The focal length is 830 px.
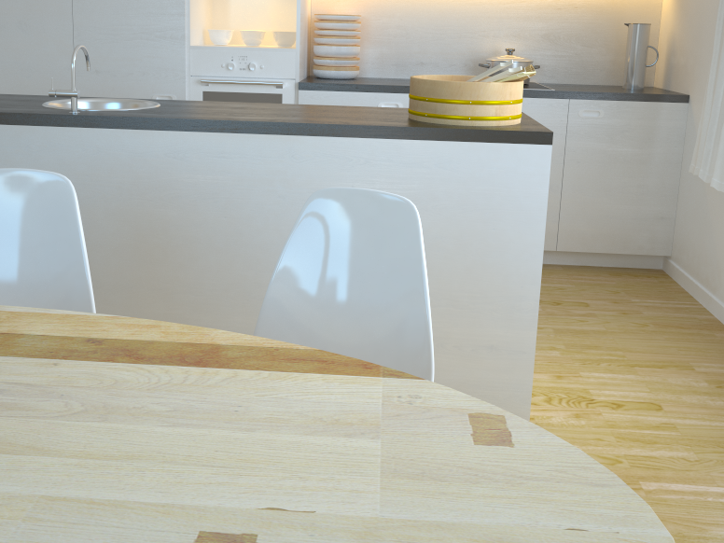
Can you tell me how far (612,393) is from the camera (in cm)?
301

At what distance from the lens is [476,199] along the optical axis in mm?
2571

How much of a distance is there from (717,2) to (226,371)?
3.50m

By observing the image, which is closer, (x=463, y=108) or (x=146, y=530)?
(x=146, y=530)

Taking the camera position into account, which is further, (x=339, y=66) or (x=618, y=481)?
(x=339, y=66)

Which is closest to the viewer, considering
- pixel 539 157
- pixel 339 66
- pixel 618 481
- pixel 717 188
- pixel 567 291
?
pixel 618 481

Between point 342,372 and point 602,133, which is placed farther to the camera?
point 602,133

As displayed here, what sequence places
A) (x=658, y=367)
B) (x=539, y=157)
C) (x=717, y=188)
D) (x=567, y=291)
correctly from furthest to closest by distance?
(x=567, y=291) > (x=717, y=188) > (x=658, y=367) > (x=539, y=157)

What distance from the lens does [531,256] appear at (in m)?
2.62

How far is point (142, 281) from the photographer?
2687 millimetres

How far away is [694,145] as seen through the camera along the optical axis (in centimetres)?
413

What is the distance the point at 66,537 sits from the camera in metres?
0.87

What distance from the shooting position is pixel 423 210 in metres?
2.59

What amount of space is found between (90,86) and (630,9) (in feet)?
9.99

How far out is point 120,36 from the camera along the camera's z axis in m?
4.21

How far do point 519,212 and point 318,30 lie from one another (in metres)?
2.36

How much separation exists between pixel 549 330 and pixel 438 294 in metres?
1.09

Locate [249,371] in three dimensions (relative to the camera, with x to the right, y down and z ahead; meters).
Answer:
(-0.17, 0.15, 1.28)

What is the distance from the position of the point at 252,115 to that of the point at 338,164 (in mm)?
365

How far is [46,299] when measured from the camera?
1902 millimetres

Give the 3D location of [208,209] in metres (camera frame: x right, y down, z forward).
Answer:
(-0.49, -0.20, 2.61)

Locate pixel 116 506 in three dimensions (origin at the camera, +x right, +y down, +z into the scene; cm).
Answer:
(-27, 26, 93)

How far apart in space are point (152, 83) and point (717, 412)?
10.0ft
